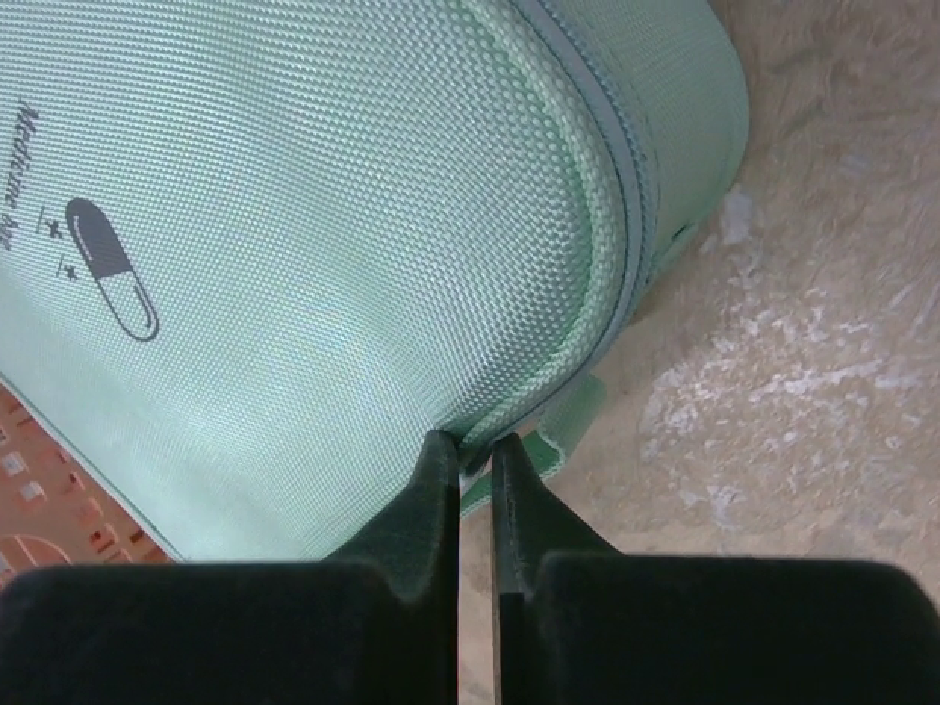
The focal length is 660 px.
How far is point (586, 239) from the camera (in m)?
0.11
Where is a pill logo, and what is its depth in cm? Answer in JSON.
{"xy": [123, 291], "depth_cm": 17.3}
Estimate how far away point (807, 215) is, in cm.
16.5
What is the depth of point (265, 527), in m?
0.20
